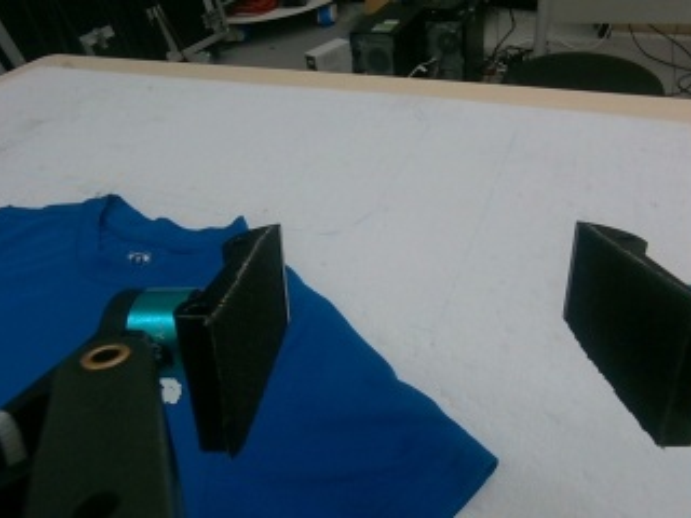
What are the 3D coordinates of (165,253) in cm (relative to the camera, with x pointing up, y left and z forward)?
(0.4, 11.6, 31.2)

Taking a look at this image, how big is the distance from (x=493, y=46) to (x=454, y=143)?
1775 mm

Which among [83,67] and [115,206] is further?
[83,67]

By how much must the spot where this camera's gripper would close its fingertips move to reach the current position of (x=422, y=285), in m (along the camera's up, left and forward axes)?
(-0.009, -0.026, 0.151)

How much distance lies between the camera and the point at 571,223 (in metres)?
0.279

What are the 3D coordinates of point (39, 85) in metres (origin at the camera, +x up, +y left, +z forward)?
(0.223, 0.389, 0.626)

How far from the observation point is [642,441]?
0.181m

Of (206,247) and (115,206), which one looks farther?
(115,206)

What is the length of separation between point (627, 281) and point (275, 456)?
0.538ft

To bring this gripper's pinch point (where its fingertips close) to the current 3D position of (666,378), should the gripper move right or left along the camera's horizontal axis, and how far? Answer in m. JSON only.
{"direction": "right", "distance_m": 0.035}

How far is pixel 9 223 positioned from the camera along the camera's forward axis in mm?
369

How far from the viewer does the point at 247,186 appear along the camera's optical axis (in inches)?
14.42

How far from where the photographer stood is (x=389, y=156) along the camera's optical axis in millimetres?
365

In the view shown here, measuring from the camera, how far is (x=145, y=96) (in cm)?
54.0

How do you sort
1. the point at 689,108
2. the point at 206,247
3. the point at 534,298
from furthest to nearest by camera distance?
the point at 689,108
the point at 206,247
the point at 534,298

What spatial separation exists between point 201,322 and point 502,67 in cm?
204.1

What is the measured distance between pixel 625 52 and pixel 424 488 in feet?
7.507

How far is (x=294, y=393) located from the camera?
0.725 ft

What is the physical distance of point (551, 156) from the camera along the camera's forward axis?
0.332m

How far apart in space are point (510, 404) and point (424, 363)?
0.144ft

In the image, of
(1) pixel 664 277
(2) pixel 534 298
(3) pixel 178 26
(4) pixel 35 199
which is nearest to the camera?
(1) pixel 664 277

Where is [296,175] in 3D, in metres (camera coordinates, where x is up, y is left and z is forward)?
(0.064, 0.037, 0.367)

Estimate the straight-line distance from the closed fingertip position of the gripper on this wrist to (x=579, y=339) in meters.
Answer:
0.040

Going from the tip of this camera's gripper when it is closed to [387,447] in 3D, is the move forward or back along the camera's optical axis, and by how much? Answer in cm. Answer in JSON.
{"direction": "forward", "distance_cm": 8.3}

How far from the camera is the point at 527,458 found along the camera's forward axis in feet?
0.606

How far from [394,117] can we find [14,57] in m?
1.623

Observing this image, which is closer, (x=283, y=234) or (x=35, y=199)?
(x=283, y=234)
